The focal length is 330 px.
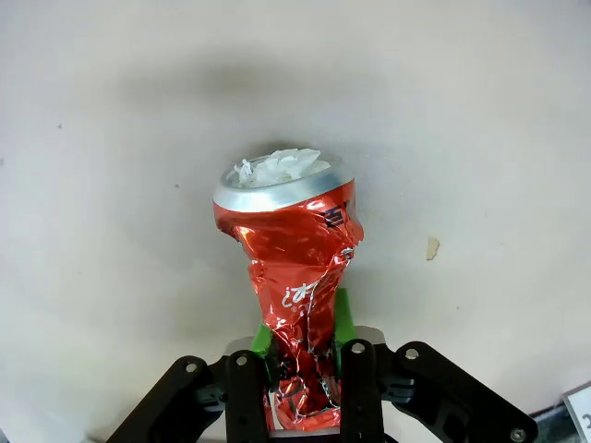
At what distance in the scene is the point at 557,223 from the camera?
0.16 metres

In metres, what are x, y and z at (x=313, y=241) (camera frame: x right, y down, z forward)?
(0.006, 0.005, 0.109)

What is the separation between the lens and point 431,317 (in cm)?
17.4

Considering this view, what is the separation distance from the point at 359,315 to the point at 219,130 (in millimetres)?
115

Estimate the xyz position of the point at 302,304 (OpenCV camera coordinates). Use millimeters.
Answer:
(2, 27, 114)

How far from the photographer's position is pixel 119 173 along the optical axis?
144mm

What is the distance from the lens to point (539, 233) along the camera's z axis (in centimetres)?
16.5

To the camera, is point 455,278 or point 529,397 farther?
point 529,397

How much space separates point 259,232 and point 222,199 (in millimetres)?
17

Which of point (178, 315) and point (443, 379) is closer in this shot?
point (443, 379)

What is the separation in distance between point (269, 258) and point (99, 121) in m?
0.11

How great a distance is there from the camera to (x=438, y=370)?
91mm

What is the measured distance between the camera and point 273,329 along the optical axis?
0.12 m

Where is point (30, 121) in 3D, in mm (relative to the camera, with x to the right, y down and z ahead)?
(-142, -56, 132)

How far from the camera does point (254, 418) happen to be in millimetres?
79

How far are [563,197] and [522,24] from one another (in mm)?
108

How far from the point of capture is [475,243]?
0.16 meters

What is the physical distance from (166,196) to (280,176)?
2.64 inches

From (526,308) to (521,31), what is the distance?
171 millimetres

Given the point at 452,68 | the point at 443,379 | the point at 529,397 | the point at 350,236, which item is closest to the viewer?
the point at 443,379

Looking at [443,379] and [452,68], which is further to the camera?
[452,68]

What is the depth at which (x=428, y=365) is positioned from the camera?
93 millimetres

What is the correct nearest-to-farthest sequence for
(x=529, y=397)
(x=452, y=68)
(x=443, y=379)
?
1. (x=443, y=379)
2. (x=452, y=68)
3. (x=529, y=397)
